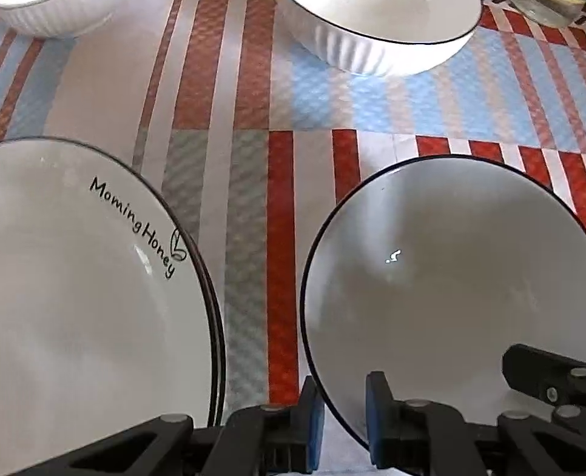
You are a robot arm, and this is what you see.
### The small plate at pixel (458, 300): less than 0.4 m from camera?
Yes

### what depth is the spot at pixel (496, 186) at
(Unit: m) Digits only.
0.161

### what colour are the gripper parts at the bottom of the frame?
Black

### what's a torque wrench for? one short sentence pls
It tightens a bolt or nut to a set torque.

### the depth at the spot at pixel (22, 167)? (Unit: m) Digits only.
0.182

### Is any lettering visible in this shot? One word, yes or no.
Yes

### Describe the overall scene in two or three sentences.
Several round white dishes sit on a striped cloth, with two larger ones in front and smaller ones with ridged sides along the top edge. The dish on the left has writing and a small leaf-like drawing on it. Dark gripper parts show along the bottom and lower right.

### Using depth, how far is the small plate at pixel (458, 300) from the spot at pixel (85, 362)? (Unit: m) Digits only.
0.159

